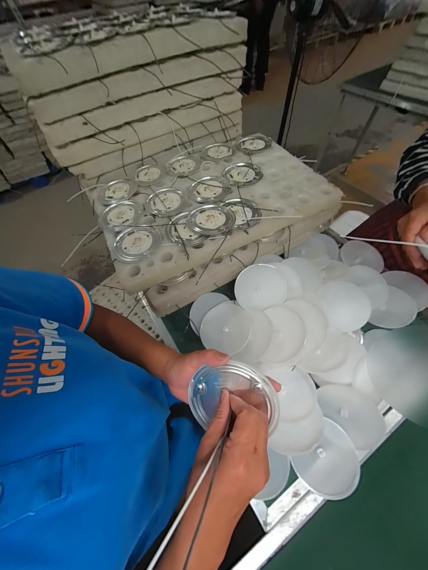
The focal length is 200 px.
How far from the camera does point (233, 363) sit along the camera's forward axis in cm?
23.0

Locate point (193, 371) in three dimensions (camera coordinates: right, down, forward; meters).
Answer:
(-0.026, 0.109, 0.247)

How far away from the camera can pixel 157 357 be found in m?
0.284

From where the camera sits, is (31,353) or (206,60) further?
(206,60)

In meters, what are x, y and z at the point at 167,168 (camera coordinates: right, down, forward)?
(-0.131, -0.329, 0.557)

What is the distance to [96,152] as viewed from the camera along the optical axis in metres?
0.511

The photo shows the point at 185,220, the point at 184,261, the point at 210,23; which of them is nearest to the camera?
the point at 184,261

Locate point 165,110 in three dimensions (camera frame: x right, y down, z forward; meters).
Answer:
(-0.129, -0.469, 0.530)

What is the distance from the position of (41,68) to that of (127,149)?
19.5 centimetres

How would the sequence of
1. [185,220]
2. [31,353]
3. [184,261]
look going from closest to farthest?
[31,353], [184,261], [185,220]

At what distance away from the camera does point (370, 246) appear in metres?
0.559

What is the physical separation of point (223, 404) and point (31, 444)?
16.5cm

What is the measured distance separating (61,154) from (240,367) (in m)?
0.648

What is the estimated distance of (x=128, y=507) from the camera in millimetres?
170

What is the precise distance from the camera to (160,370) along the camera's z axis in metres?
0.279

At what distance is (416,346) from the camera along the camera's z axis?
474 mm

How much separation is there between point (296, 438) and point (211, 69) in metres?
0.851

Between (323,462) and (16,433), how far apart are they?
449mm

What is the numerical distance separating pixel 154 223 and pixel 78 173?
0.294 m

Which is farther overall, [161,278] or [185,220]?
[185,220]

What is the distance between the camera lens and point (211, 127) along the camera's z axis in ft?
2.033

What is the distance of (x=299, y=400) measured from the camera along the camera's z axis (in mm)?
359

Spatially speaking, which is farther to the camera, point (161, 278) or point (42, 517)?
point (161, 278)
